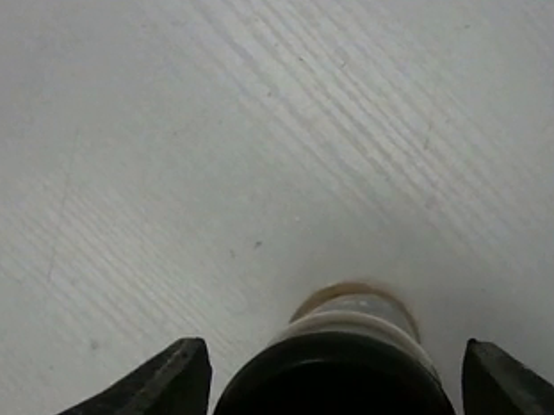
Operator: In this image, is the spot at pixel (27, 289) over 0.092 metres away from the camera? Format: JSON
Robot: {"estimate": true}
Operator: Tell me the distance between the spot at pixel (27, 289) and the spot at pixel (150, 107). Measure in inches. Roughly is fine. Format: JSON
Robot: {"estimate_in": 3}
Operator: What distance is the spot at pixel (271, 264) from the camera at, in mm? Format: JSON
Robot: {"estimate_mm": 210}
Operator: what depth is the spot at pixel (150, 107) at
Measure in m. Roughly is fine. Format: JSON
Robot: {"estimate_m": 0.22}
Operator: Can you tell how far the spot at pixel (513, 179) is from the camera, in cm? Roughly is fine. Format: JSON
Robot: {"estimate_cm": 20}
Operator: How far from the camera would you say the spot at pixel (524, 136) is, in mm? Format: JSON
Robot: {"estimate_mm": 201}
